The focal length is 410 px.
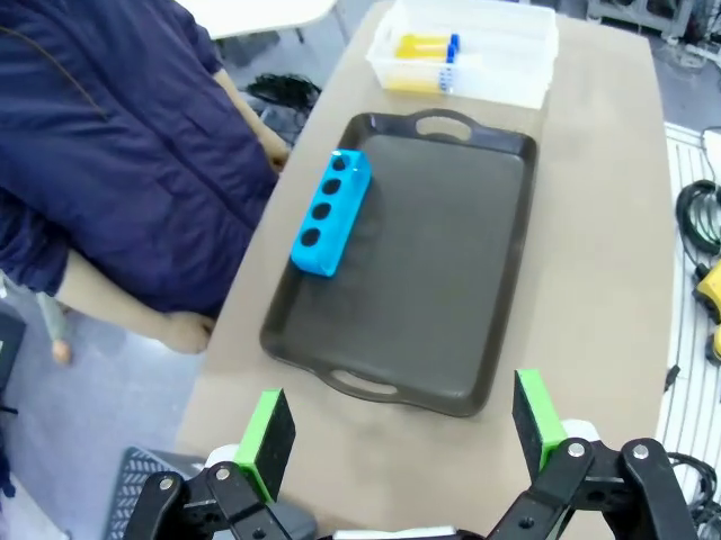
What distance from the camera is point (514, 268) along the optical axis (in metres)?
0.47

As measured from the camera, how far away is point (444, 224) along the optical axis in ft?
1.74

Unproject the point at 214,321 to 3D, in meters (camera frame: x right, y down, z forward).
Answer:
(-0.284, 0.085, 0.744)

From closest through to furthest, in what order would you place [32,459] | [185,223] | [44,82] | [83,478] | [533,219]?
1. [44,82]
2. [533,219]
3. [185,223]
4. [83,478]
5. [32,459]

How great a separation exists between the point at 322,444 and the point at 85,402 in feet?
6.04

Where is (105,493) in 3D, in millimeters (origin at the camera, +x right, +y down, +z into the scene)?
(-1214, 1021, 1459)

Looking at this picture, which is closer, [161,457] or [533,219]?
[161,457]

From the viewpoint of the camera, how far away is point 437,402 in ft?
1.45

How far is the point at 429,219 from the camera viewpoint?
0.54m

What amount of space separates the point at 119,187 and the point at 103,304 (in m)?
0.20

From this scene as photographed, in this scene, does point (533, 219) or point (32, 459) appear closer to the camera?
point (533, 219)

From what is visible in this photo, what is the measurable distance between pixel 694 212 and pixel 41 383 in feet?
9.28

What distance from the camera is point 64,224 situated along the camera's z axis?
45.6 centimetres

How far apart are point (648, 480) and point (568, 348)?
41.5cm

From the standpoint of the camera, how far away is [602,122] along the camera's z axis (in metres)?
0.54

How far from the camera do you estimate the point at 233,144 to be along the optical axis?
2.027ft

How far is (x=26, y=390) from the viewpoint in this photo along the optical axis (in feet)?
5.88

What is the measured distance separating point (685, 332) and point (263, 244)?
0.69 m

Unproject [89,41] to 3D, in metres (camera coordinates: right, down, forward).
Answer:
(-0.342, -0.295, 0.367)

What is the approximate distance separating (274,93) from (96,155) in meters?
1.60

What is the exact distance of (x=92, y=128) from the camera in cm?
41.3

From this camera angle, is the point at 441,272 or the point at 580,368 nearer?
the point at 580,368

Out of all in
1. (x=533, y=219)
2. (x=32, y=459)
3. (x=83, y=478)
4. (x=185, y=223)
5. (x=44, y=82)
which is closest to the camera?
(x=44, y=82)
